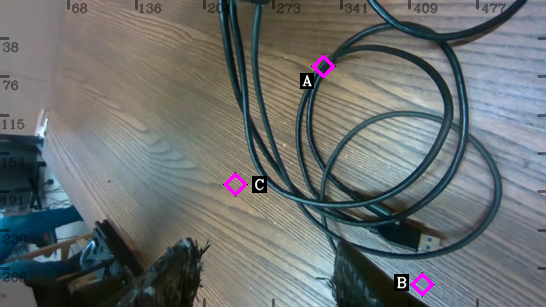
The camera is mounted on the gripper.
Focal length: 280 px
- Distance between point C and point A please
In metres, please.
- roughly 0.159 metres
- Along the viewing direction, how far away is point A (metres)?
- roughly 0.252 metres
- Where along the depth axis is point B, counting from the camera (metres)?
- roughly 0.204 metres
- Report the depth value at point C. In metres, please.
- roughly 0.318 metres
